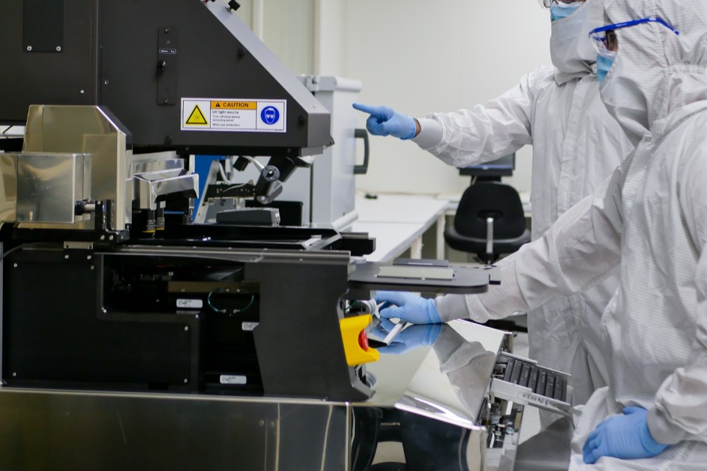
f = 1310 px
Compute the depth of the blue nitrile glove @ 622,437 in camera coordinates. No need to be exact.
2.2 meters
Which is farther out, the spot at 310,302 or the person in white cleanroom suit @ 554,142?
the person in white cleanroom suit @ 554,142
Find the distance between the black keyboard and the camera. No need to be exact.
2.4 meters
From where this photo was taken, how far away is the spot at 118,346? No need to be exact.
2.3 meters
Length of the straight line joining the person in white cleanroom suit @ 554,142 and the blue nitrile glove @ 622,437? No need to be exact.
1.2 meters
